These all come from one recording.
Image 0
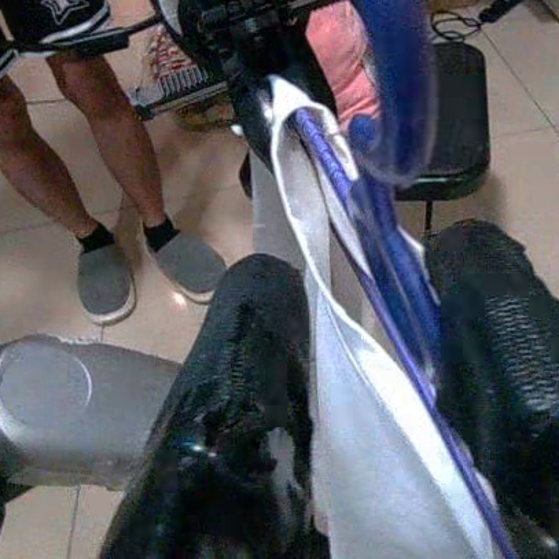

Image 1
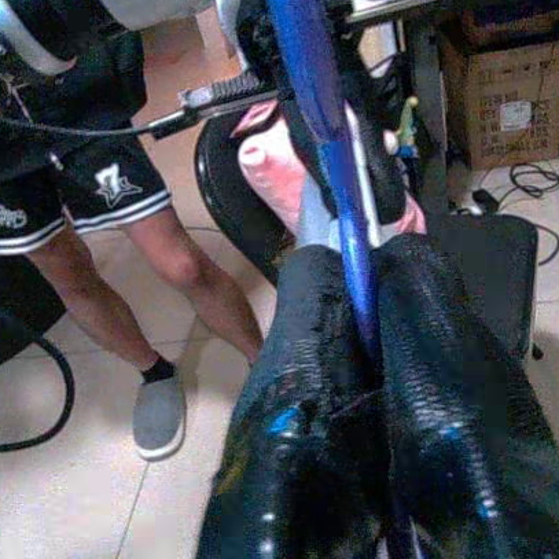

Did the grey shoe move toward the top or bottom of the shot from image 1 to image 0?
Top.
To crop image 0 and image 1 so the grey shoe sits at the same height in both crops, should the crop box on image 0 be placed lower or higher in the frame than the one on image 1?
Higher.
